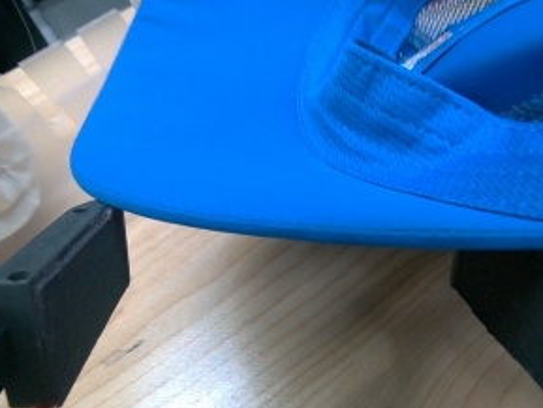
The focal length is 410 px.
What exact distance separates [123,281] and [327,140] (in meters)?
0.056

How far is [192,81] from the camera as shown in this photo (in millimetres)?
115

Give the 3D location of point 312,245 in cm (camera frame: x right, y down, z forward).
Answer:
(1.8, 1.8, 18.4)

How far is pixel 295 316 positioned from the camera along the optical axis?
6.49 inches

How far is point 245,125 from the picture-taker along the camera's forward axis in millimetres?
98

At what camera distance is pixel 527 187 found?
0.074 metres

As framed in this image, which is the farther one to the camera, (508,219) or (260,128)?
(260,128)

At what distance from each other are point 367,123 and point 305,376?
0.100 metres

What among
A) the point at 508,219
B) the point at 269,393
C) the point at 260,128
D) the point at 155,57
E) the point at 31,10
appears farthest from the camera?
the point at 31,10

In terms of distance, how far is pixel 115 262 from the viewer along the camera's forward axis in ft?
0.286

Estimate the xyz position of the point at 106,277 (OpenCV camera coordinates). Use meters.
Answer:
(-0.035, 0.015, 0.083)

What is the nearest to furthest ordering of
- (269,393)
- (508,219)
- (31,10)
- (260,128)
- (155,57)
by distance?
(508,219), (260,128), (155,57), (269,393), (31,10)

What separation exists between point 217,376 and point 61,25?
1819 mm

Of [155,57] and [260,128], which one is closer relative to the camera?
[260,128]

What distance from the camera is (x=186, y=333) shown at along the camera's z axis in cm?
17.0

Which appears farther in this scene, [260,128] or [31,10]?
[31,10]

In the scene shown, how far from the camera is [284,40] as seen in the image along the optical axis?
130 millimetres

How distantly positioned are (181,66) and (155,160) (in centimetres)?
4.5

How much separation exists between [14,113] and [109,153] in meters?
0.167

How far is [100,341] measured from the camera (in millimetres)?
175

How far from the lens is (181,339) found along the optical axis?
0.168 meters

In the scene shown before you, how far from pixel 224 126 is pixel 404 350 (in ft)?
0.345

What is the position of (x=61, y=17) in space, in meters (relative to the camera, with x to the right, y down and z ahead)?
(-0.841, -0.744, 1.556)
